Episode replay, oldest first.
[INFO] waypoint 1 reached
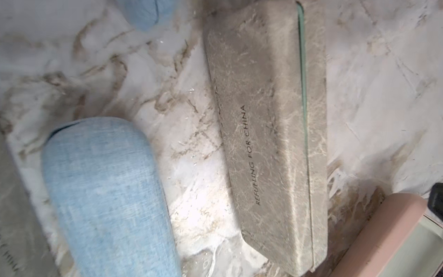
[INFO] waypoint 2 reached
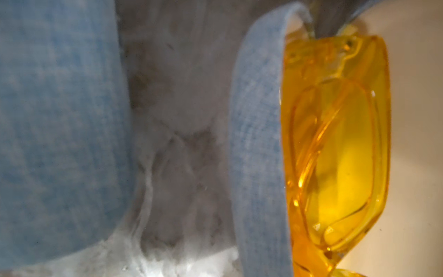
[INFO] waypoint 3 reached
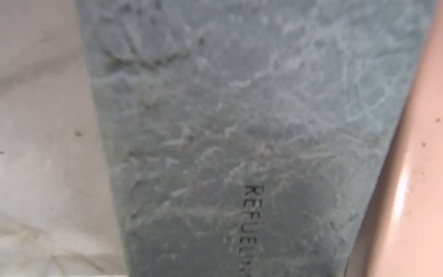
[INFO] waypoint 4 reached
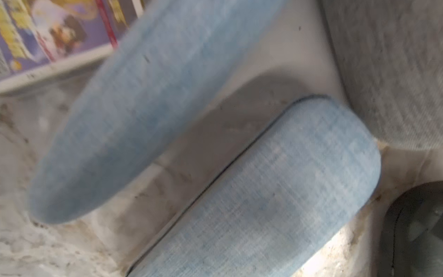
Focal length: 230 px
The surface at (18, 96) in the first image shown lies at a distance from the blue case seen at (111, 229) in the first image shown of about 3.4 inches.
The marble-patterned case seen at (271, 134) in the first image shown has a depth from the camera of 5.1 inches.
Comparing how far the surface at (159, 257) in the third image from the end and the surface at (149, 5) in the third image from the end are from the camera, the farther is the surface at (159, 257) in the third image from the end.
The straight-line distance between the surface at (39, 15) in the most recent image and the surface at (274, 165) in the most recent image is 4.6 inches.
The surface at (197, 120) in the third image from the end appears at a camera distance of 3.4 inches.
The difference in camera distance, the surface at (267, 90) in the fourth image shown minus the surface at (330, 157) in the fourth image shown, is 1.6 inches.
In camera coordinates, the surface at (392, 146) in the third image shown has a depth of 2.3 inches.
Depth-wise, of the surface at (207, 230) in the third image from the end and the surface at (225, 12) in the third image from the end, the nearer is the surface at (225, 12) in the third image from the end.
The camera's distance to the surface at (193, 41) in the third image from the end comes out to 3.1 inches.
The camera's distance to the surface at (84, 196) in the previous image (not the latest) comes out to 3.3 inches.
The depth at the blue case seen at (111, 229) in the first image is 5.2 inches.
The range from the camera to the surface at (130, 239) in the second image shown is 3.7 inches.
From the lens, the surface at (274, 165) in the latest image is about 3.7 inches away.
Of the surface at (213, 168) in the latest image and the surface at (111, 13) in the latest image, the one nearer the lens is the surface at (111, 13) in the latest image.
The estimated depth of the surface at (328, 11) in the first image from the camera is 7.4 inches.
